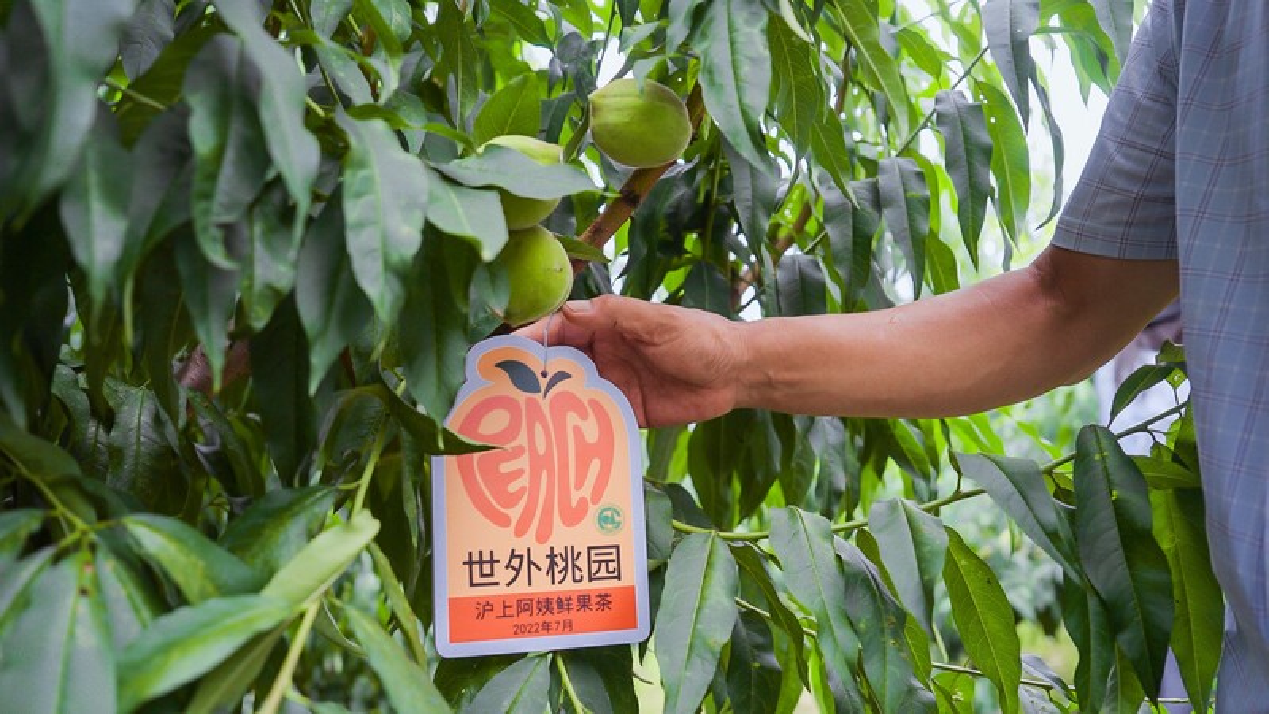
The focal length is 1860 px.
**Question:** Tell me how wide the hanging paper tag at (540, 508) is.
(1) 0.206 m (2) 0.120 m (3) 0.041 m (4) 0.070 m
**Answer:** 2

**Question:** Check the length of the hanging paper tag at (540, 508).
(1) 0.175 m (2) 0.449 m (3) 0.280 m (4) 0.721 m
**Answer:** 1

**Question:** Test: the green leaf at (1123, 552) width greater than 0.028 m?
(1) Yes (2) No
**Answer:** 1

